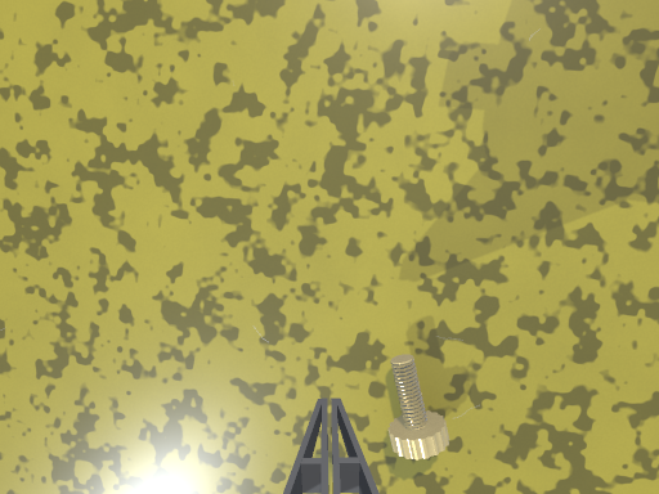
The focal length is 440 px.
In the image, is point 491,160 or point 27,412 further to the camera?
point 27,412

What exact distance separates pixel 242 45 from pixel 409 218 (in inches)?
3.22

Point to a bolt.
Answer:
[415,423]

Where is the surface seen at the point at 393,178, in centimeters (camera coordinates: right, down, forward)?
(2.2, -2.3, 14.8)

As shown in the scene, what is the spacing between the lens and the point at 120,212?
15.9 centimetres

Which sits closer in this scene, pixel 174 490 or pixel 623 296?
pixel 623 296

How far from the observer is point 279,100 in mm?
149

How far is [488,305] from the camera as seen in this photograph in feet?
0.49

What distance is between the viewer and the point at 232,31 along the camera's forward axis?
14.9cm

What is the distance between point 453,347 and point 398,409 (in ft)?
0.10

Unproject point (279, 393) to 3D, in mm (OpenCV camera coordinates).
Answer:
(-18, 53, 159)

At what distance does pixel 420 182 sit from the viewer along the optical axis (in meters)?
0.15

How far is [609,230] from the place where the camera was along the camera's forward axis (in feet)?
0.47

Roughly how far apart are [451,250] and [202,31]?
113mm

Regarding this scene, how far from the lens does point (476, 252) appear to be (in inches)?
5.79

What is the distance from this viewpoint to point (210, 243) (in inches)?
6.17

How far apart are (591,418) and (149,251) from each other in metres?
0.17
